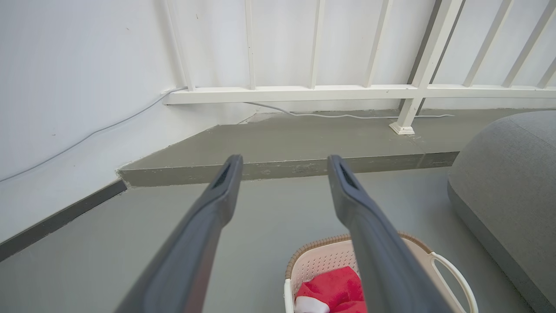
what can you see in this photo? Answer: a railing, a raised ledge, cables, a basket with some fabric in it, a rounded upholstered seat and two gripper fingers.
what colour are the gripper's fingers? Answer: dark grey
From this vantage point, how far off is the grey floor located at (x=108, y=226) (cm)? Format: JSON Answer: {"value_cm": 57.5}
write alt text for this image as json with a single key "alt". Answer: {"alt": "view between two gripper fingers of a basket on the floor, with a railing and raised ledge behind it"}
